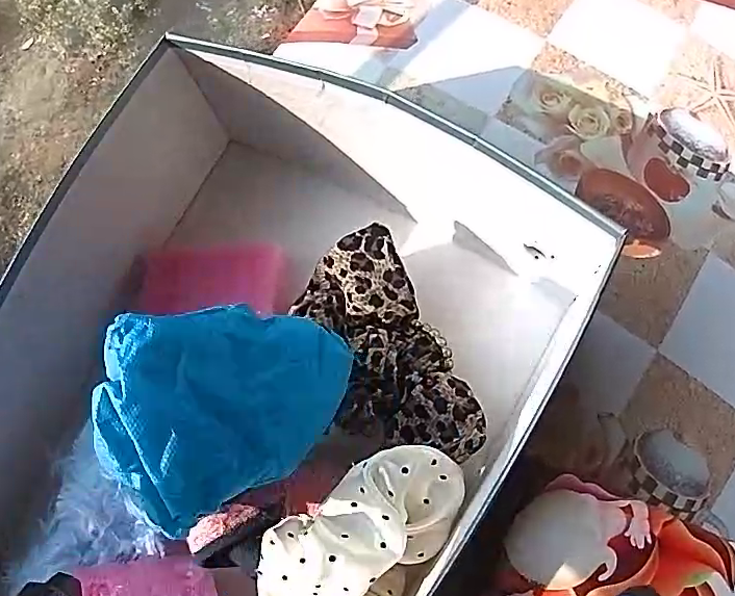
### How far does the surface at column 313, row 251 sit from the surface at column 729, row 31?
A. 43 cm B. 29 cm C. 20 cm
B. 29 cm

### How far does the surface at column 441, row 396 sit from the surface at column 17, row 423?
A. 20 cm B. 37 cm
A. 20 cm

### How far does the surface at column 450, row 11 sit from the surface at column 48, row 343?
A. 29 cm B. 48 cm
A. 29 cm

### Along the viewing direction, how far away is the surface at column 48, row 343?
A. 8 cm B. 28 cm C. 15 cm
B. 28 cm

